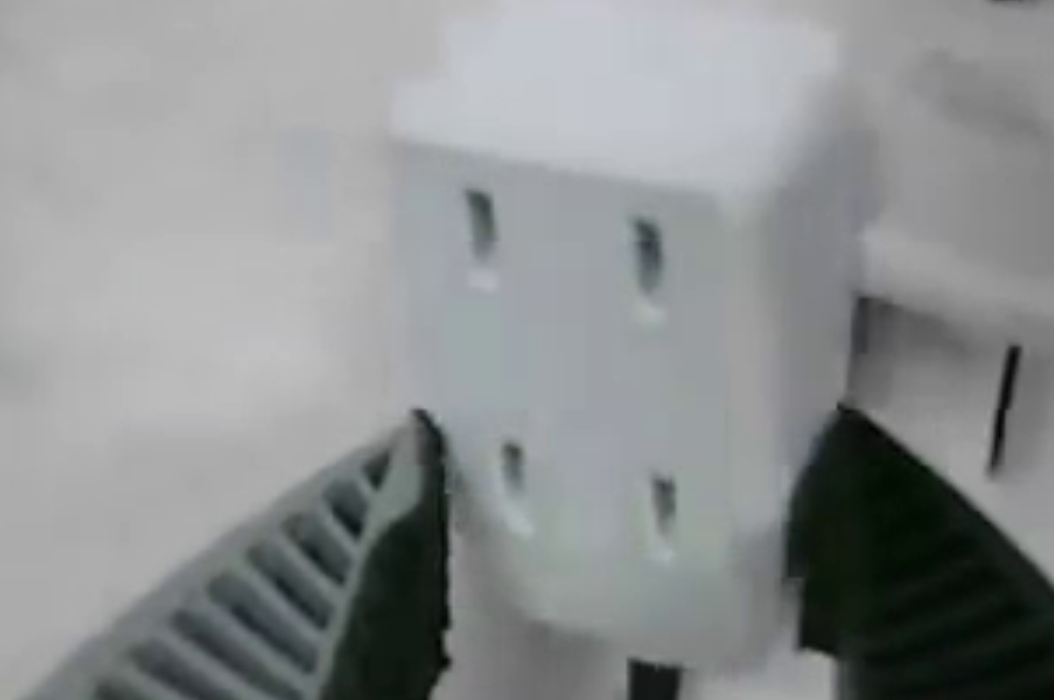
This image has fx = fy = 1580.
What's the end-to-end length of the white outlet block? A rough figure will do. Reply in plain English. Estimated 5 centimetres.
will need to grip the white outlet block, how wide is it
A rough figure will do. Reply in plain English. Close to 3 centimetres.
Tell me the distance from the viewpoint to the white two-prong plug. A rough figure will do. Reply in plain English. About 12 centimetres from the camera.
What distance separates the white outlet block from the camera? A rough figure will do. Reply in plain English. Roughly 11 centimetres.
